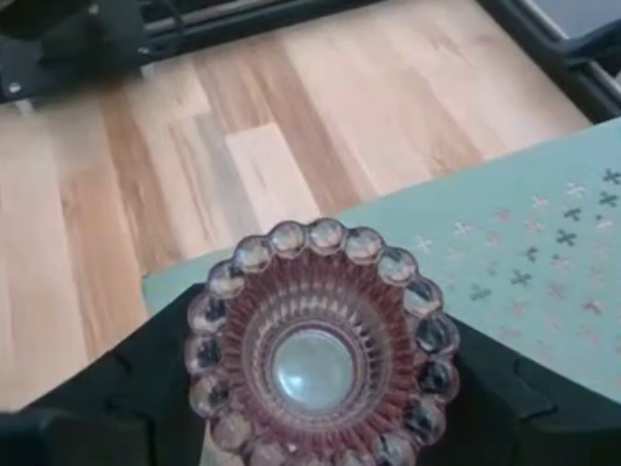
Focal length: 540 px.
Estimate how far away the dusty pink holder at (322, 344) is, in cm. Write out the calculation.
Actual size ≈ 3.7 cm
Edges: (187, 367), (455, 348)
Size in pixels = √((455 - 187)² + (367 - 348)²) = 269 px
Distance = focal length × actual size / size in pixels = 540 × 3.7 / 269 = 7.4 cm
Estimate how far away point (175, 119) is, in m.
0.44
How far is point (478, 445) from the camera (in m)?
0.07
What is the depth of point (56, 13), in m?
0.16
